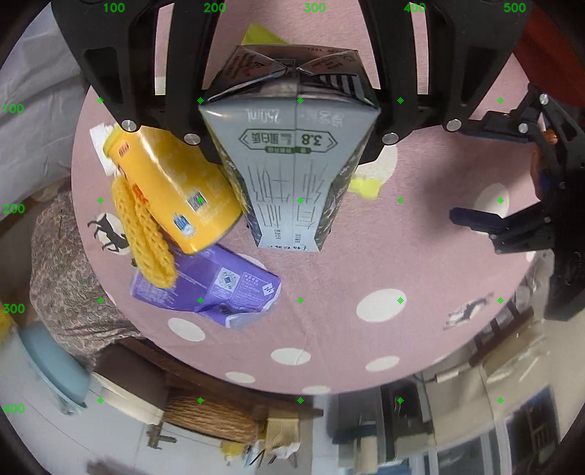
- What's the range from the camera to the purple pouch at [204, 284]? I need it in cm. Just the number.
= 21.9
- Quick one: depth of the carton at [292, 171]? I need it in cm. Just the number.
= 7.5
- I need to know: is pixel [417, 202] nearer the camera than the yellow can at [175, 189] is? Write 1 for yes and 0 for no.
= 0
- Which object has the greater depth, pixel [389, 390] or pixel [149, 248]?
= pixel [389, 390]
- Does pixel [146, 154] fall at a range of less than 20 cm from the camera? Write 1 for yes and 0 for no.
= 1
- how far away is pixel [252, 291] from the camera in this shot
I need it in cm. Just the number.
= 23.8
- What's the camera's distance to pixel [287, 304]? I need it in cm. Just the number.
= 28.1
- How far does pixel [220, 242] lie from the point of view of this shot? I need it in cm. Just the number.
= 23.4
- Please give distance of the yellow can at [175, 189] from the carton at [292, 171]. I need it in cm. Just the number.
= 9.6
